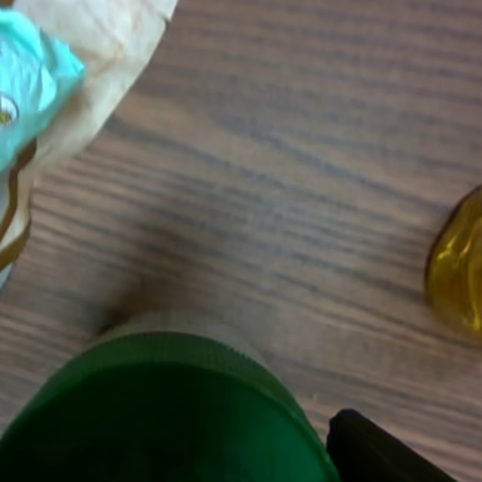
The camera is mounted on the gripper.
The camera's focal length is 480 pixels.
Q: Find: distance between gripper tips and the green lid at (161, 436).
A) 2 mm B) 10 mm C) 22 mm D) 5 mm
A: C) 22 mm
